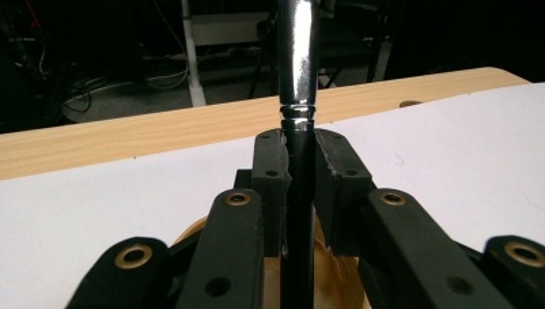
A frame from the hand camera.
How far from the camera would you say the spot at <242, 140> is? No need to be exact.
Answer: The scene depth at the spot at <242, 140> is 279 mm.
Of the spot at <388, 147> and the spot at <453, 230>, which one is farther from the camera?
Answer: Between the spot at <453, 230> and the spot at <388, 147>, the greater distance from the camera belongs to the spot at <388, 147>.
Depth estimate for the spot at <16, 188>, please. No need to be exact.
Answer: The scene depth at the spot at <16, 188> is 227 mm.
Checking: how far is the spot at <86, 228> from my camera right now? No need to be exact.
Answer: Along the camera's viewing axis, the spot at <86, 228> is 202 mm out.
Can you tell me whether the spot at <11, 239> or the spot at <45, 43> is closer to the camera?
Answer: Between the spot at <11, 239> and the spot at <45, 43>, the lens is nearest to the spot at <11, 239>.
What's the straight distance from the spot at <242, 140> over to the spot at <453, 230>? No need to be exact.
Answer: In the real scene, the spot at <242, 140> and the spot at <453, 230> are separated by 188 mm, point to point.
